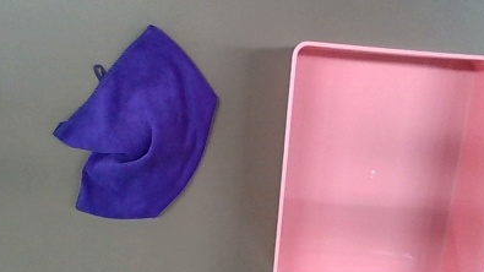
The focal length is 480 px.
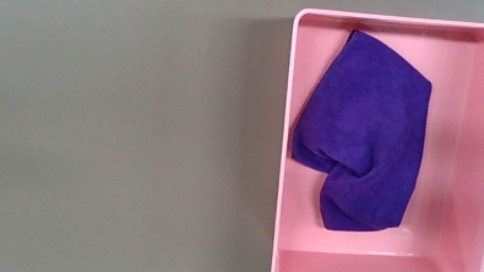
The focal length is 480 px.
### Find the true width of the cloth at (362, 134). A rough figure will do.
0.16 m

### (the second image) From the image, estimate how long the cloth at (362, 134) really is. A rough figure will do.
0.24 m

